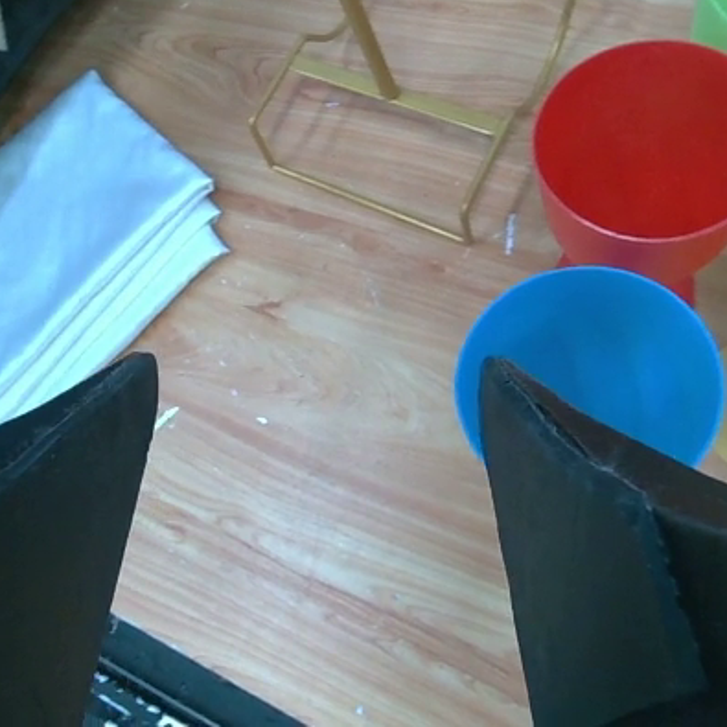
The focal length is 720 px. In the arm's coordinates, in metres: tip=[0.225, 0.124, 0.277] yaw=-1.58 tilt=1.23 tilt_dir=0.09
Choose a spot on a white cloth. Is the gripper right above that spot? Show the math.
White cloth: pixel (30, 276)
Going straight down, the gripper lands at: (460, 478)
Offset right in the picture ≈ -0.290 m
Offset up in the picture ≈ 0.139 m
Picture right, in the arm's axes = (cos(yaw), sin(yaw)) = (cos(-1.58), sin(-1.58)) = (-0.009, -1.000)
Picture up, in the arm's axes = (-sin(yaw), cos(yaw)) = (1.000, -0.009)
Move = offset right * picture right + offset up * picture up = -0.290 * (-0.009, -1.000) + 0.139 * (1.000, -0.009) = (0.142, 0.289) m
Target = tip + move = (0.225, 0.124) + (0.142, 0.289) = (0.367, 0.413) m
Length of the move = sqrt(0.142^2 + 0.289^2) = 0.322 m
Lined up (within 0.02 m)? 0.322 >= 0.02, so no
